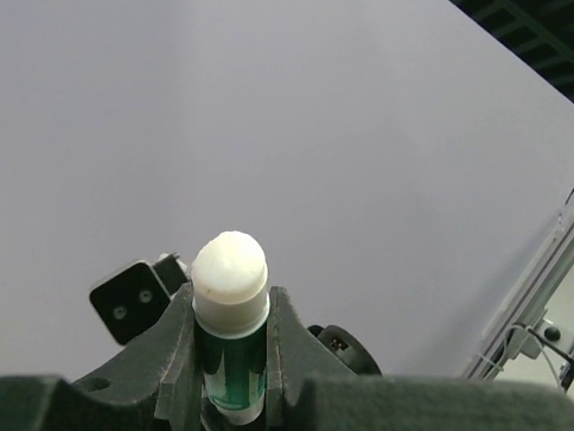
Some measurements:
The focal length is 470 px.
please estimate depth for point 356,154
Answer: Roughly 73.7 centimetres.
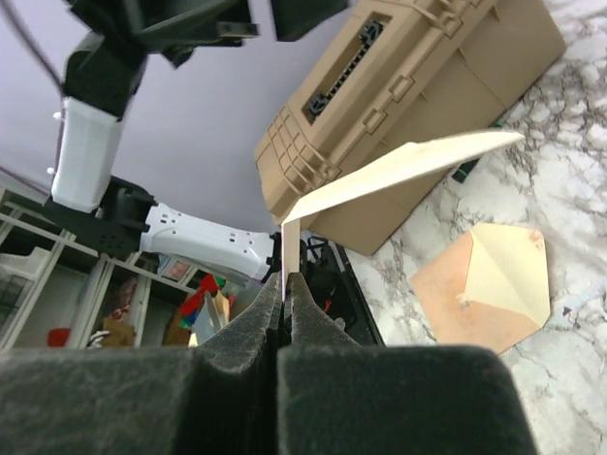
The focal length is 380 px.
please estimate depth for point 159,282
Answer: Roughly 295.6 centimetres.
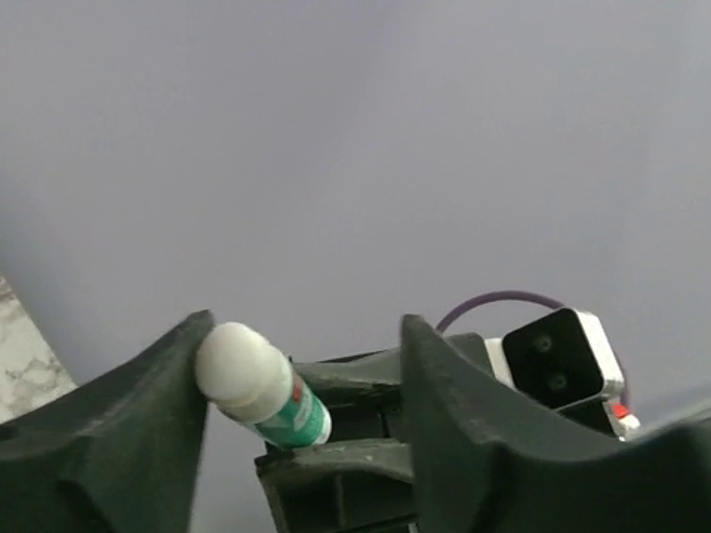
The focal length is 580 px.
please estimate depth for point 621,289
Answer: Roughly 74.6 centimetres.
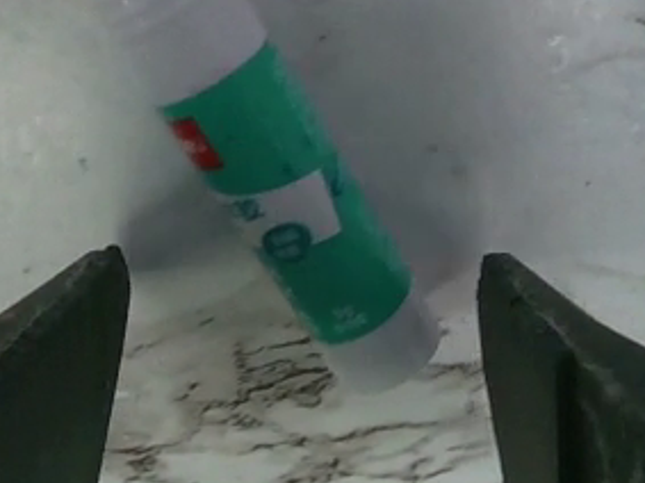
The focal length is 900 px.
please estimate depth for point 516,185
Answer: Roughly 15.1 centimetres.
